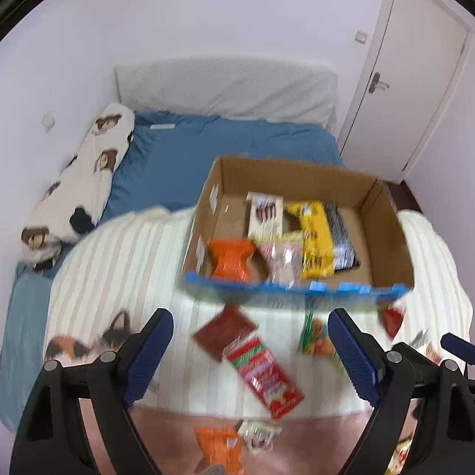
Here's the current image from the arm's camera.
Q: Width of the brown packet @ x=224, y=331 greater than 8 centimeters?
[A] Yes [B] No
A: [B]
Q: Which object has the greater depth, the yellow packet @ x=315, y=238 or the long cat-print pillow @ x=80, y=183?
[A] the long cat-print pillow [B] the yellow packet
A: [A]
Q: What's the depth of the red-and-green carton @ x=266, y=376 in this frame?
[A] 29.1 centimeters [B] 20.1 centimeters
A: [A]
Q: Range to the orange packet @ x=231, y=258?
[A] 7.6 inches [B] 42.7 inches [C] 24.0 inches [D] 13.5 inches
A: [D]
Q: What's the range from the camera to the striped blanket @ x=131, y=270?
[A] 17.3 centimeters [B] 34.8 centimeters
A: [B]
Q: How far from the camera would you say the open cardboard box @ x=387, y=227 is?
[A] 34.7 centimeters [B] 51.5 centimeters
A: [A]
